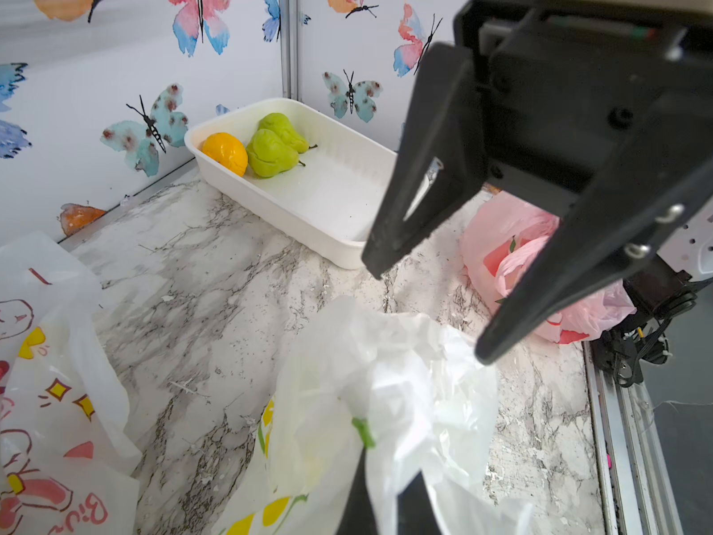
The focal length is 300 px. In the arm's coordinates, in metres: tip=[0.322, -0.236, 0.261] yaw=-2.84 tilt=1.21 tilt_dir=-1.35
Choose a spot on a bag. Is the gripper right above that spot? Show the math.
Bag: pixel (508, 232)
Going straight down, the gripper lands at: (329, 520)
Offset right in the picture ≈ 0.218 m
Offset up in the picture ≈ 0.303 m
Picture right, in the arm's axes = (cos(yaw), sin(yaw)) = (cos(-2.84), sin(-2.84)) = (-0.955, -0.297)
Picture up, in the arm's axes = (-sin(yaw), cos(yaw)) = (0.297, -0.955)
Move = offset right · picture right + offset up · picture up = 0.218 · (-0.955, -0.297) + 0.303 · (0.297, -0.955) = (-0.118, -0.354) m
Goal = tip + move = (0.322, -0.236) + (-0.118, -0.354) = (0.204, -0.590) m
Distance to move = √((-0.118)² + (-0.354)²) = 0.373 m
Lined up (within 0.02 m)? 0.373 ≥ 0.02, so no
